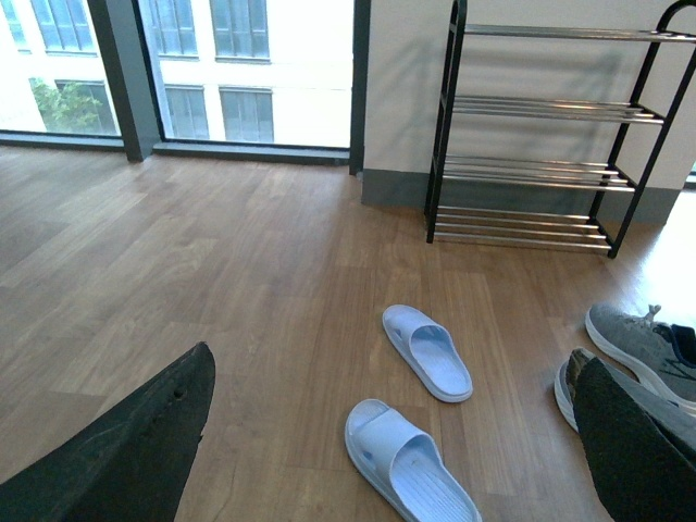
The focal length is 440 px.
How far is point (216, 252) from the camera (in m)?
1.103
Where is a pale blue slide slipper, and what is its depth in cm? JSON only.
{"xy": [424, 343], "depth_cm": 77.6}
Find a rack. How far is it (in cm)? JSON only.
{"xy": [516, 233], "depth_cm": 118.8}
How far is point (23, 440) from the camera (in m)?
0.635
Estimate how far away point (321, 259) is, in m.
1.067
